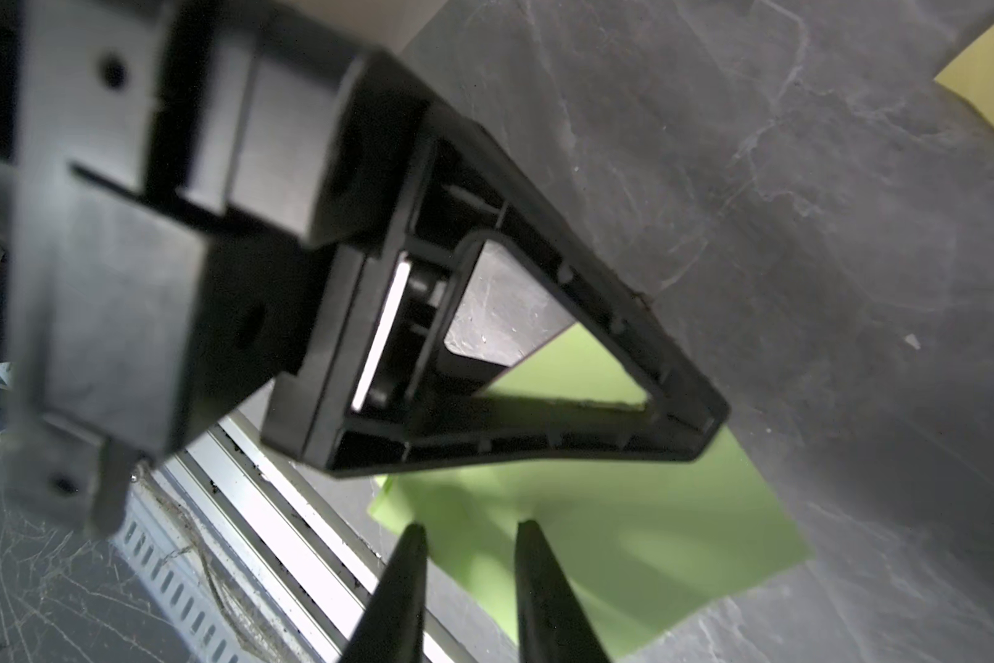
How much lateral travel brings the tool tip in line with the green page? Tell me briefly.
=> Something like 48mm right.
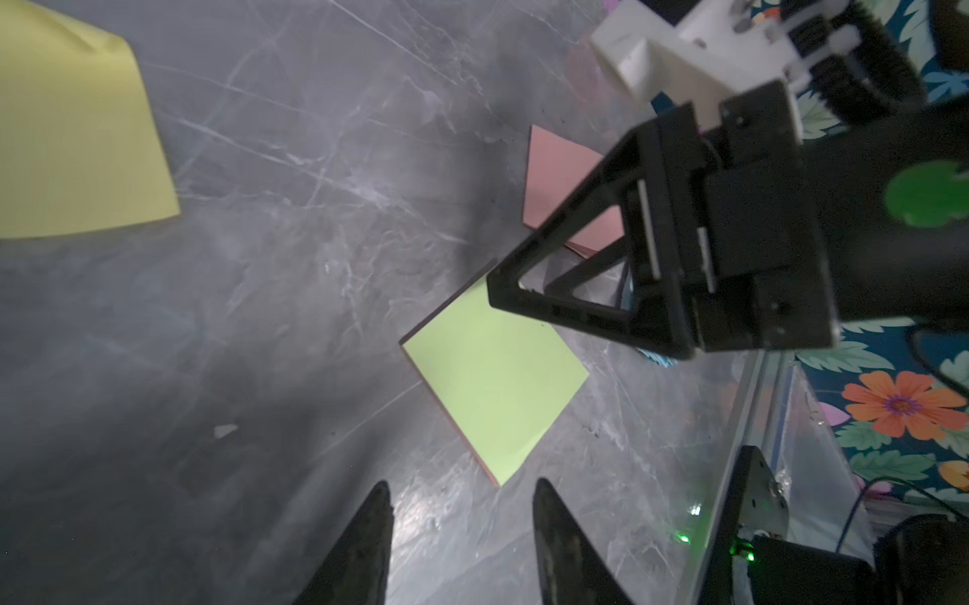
How much lateral travel brings the tool tip in line with the pink page? Tell me briefly.
=> Something like 65mm right.
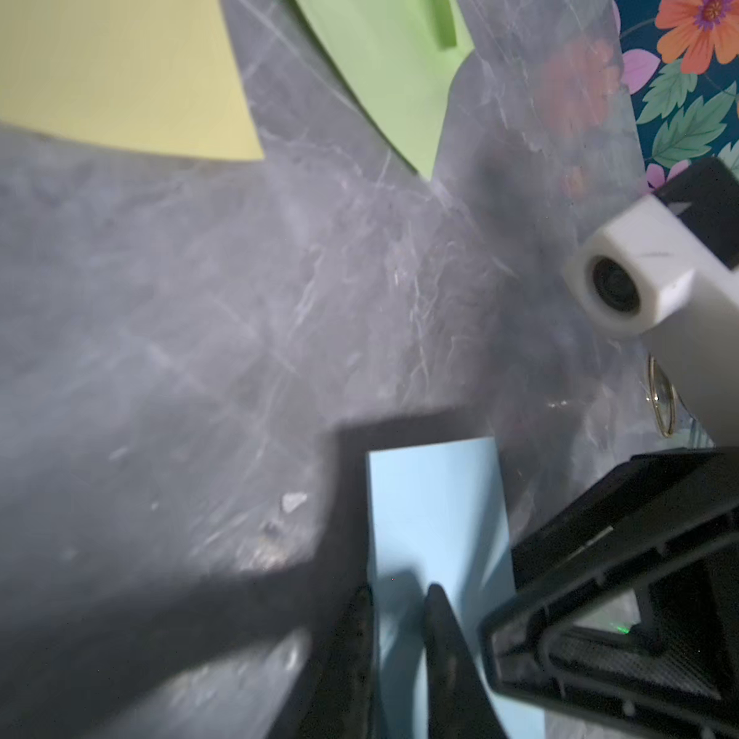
How much lateral travel brings the tool tip in line with the green page seen at (398,47)? Tell me briefly.
=> Something like 2mm left.
